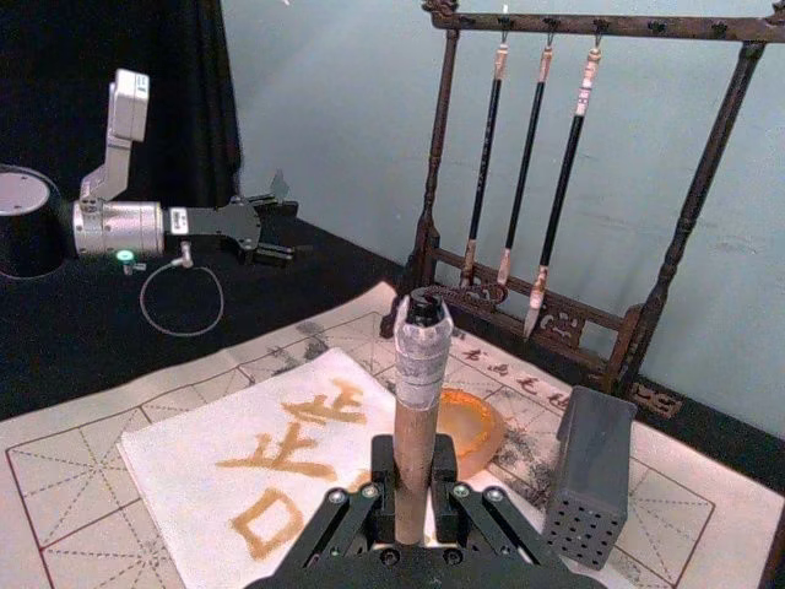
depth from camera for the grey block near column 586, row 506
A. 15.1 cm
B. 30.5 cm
B
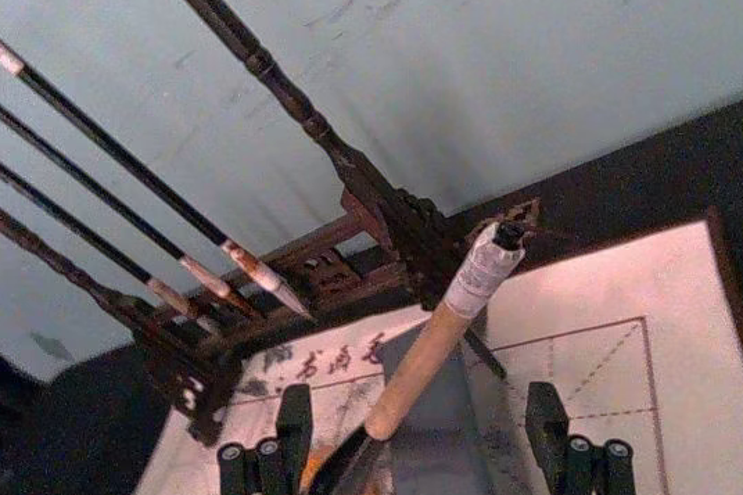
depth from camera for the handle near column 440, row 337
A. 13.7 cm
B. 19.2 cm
B
